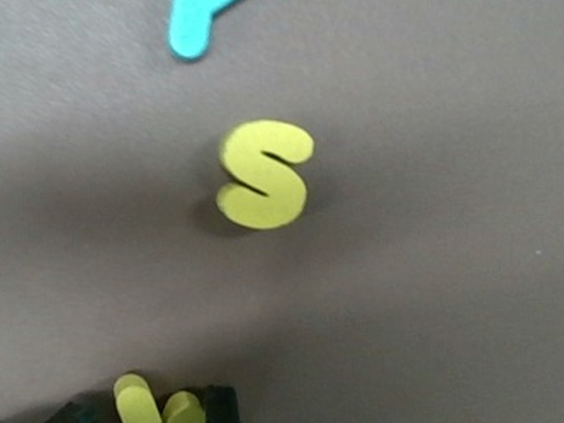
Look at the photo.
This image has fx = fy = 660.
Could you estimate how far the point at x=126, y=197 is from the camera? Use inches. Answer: around 5.9in
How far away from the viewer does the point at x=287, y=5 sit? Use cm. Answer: around 15.3cm
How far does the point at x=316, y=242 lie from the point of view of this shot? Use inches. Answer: around 6.4in
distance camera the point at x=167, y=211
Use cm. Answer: around 15.3cm
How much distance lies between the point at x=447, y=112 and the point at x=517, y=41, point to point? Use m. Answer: around 0.024m
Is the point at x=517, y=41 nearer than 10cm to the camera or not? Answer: no
